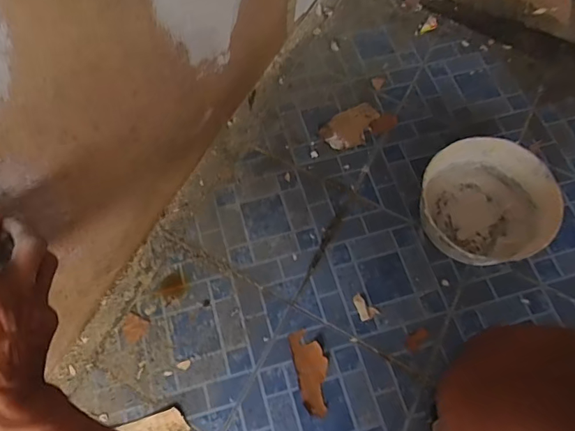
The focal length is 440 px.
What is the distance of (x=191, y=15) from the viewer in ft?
1.639

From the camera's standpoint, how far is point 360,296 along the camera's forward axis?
0.625 metres

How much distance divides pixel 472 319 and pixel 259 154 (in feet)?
1.324

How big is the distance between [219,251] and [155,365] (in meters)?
0.179

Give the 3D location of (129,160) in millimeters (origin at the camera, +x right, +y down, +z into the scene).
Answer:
(-190, -66, 516)

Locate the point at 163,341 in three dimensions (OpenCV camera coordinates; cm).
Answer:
(-17.1, 17.4, 59.5)

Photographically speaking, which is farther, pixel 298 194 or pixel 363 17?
pixel 363 17

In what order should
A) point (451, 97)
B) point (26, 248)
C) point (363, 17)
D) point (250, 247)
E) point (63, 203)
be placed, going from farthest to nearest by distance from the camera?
point (363, 17), point (451, 97), point (250, 247), point (63, 203), point (26, 248)

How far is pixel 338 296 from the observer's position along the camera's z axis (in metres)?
0.628

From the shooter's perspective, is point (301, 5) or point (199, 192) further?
point (301, 5)

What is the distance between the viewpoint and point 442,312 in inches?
24.62

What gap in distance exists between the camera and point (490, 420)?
0.207 metres

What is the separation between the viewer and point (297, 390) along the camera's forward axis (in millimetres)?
574

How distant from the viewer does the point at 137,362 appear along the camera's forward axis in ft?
1.908

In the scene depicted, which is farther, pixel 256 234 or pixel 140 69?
pixel 256 234

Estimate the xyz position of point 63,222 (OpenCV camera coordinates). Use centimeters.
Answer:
(-24.0, 0.7, 45.9)

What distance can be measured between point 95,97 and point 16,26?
0.357 feet

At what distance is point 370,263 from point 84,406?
436mm

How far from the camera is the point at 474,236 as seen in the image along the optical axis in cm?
67.0

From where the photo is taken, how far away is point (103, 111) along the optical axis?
434 millimetres

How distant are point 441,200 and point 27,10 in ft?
1.913

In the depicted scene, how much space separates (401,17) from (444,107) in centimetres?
21.6

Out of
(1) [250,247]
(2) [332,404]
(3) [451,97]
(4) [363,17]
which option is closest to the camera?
(2) [332,404]
